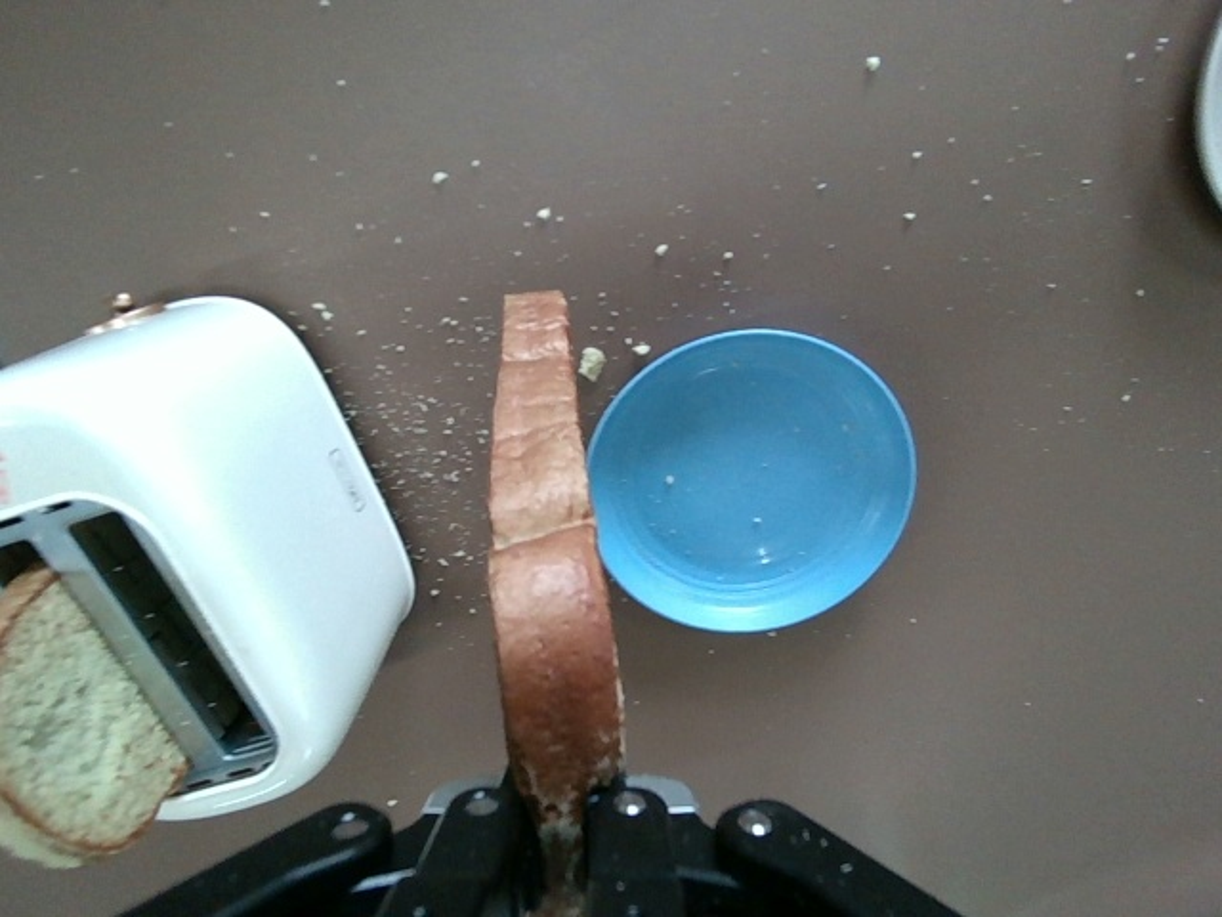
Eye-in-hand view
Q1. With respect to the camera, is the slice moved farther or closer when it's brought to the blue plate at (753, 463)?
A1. farther

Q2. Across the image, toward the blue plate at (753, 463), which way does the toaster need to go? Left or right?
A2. right

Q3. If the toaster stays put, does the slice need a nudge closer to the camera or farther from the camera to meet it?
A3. farther

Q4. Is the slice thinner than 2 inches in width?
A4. yep

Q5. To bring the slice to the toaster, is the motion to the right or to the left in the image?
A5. left

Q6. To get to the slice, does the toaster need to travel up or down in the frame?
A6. down

